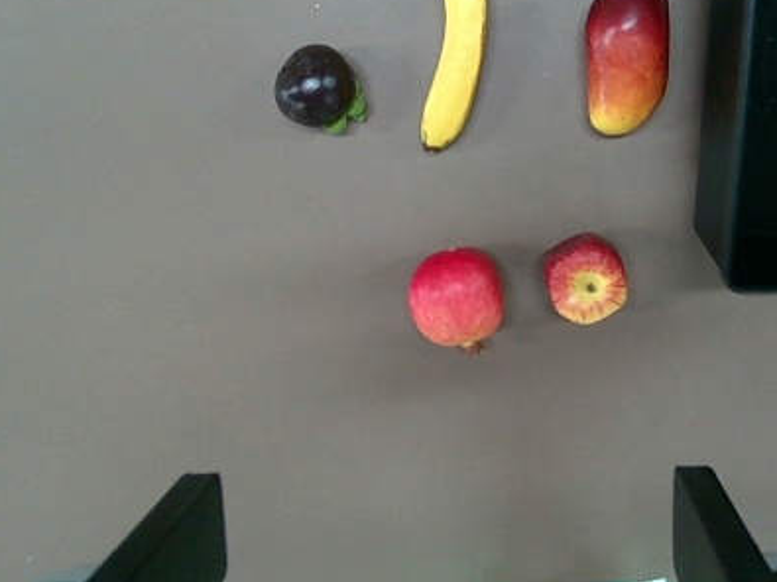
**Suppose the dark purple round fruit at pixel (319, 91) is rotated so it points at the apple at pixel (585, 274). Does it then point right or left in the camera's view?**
Right

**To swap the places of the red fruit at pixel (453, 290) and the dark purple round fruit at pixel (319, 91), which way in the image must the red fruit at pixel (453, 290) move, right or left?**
Left

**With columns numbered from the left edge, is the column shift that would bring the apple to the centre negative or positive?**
Negative

